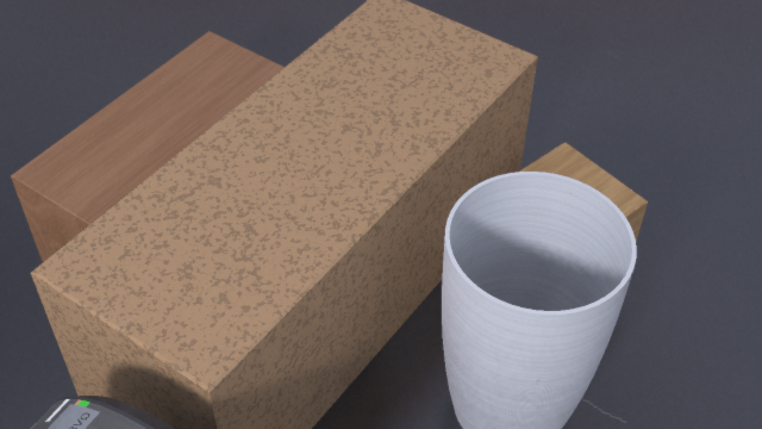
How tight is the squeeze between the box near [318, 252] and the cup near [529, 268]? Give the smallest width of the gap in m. Approximately 0.020 m
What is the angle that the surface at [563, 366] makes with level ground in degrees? Approximately 88°
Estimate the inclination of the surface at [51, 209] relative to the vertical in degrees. Approximately 1°
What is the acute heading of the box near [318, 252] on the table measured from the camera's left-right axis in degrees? Approximately 54°
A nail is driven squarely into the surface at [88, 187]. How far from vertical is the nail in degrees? Approximately 0°
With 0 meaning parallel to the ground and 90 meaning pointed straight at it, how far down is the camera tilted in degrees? Approximately 47°
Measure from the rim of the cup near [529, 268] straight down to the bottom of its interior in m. Approximately 0.071 m
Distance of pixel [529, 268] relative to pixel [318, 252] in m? Approximately 0.068 m
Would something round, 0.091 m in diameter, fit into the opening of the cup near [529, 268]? No
